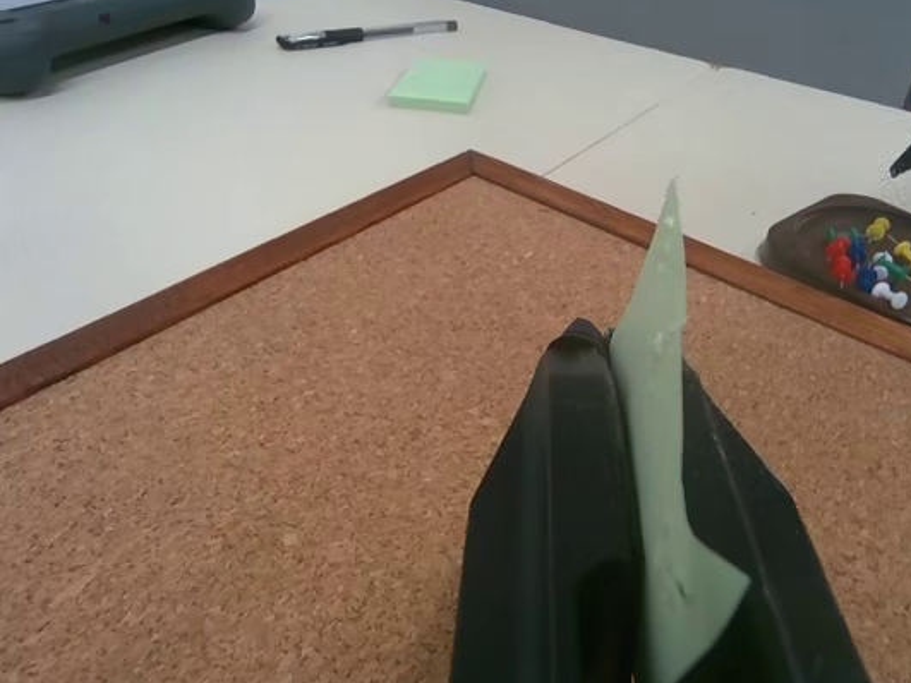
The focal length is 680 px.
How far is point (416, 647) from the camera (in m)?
0.147
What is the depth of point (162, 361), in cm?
21.2
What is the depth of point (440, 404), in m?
0.206
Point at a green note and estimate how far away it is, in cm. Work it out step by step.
Pixel: (436, 83)
Edge pixels: (400, 80), (478, 89)
Apparent size = sqrt((478 - 400)**2 + (89 - 80)**2) = 79 px
True size ~ 5.4 cm
Depth = focal length * true size / apparent size = 680 * 5.4 / 79 = 46.5 cm
